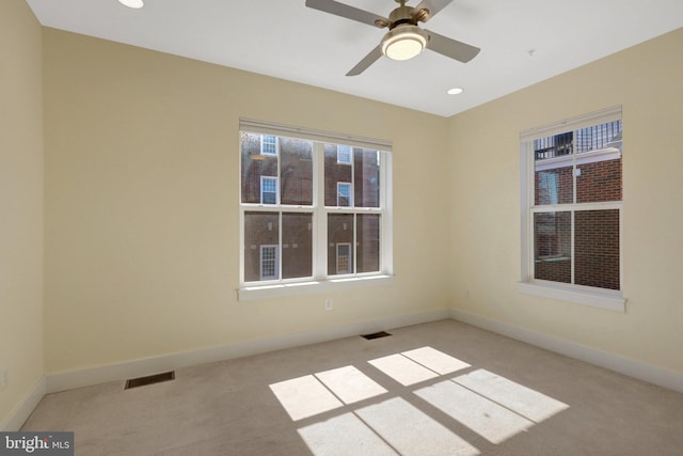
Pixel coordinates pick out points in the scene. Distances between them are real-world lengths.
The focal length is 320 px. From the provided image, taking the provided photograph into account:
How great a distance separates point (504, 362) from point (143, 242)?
3365 mm

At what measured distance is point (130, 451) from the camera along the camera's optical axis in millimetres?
1810

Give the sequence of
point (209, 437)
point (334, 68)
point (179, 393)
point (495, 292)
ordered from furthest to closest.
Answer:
1. point (495, 292)
2. point (334, 68)
3. point (179, 393)
4. point (209, 437)

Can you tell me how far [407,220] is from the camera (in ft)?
13.6

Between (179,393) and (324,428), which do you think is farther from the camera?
(179,393)

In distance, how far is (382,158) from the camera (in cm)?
409

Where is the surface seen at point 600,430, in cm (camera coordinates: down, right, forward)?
(123, 157, 197)

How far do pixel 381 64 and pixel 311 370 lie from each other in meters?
2.81

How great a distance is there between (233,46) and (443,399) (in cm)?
322

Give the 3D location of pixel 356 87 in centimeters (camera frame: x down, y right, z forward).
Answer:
(-151, 17, 349)

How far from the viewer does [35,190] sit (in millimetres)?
2305

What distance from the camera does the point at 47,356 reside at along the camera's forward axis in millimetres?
2453

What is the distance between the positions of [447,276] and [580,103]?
2.46 meters

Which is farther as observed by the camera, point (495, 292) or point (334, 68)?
point (495, 292)

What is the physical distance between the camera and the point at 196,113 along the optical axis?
2949 mm

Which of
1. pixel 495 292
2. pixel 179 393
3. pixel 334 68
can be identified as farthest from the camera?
pixel 495 292

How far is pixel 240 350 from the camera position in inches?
123

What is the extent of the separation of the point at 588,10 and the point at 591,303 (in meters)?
2.39

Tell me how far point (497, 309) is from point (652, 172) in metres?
1.98

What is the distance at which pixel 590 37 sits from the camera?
101 inches

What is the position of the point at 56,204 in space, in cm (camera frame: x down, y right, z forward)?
(-18, -217, 247)

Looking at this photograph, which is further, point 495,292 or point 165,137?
point 495,292

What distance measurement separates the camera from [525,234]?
12.0ft
